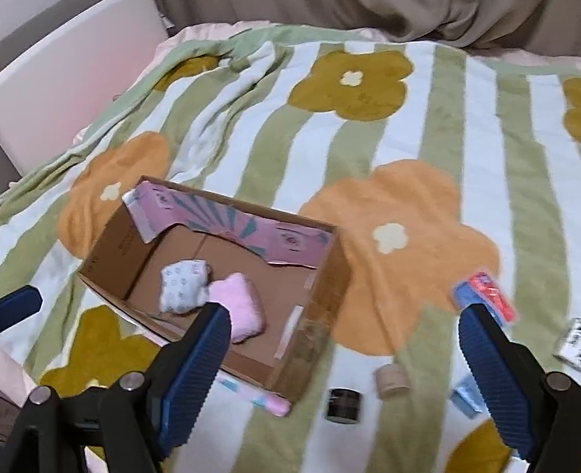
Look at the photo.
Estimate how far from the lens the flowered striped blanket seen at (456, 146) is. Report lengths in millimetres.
493 millimetres
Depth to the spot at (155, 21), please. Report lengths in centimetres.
84.6 centimetres
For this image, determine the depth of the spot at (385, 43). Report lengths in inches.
27.5 inches
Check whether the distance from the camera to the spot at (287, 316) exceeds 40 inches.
no
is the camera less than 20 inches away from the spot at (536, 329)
yes
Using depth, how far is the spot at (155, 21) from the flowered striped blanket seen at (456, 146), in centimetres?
91.0 centimetres
